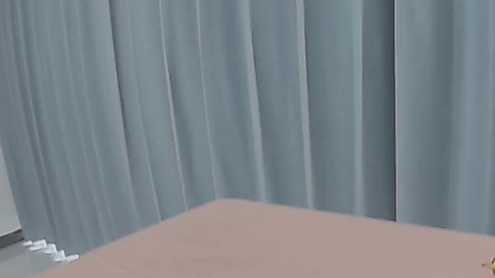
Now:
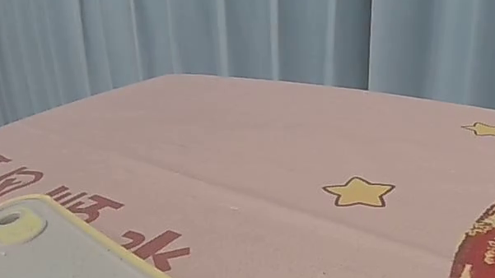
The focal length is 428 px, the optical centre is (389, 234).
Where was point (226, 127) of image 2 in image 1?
[285, 274]
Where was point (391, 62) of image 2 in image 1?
[416, 164]
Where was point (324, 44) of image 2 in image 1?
[353, 150]
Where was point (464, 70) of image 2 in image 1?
[484, 167]
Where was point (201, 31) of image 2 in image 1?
[237, 134]
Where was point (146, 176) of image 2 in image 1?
out of view
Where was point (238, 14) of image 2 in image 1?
[271, 120]
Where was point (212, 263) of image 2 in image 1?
out of view
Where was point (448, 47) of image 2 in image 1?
[468, 149]
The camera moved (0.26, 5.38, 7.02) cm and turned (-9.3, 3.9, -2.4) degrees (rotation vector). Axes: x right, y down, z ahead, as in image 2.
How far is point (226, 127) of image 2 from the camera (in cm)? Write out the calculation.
Match in image 1: (285, 274)
Lens distortion: too large to triangulate
Depth by eye ~ 32.0 cm
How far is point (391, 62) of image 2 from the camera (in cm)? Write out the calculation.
Match in image 1: (416, 164)
Lens distortion: too large to triangulate
Depth by eye ~ 89.1 cm
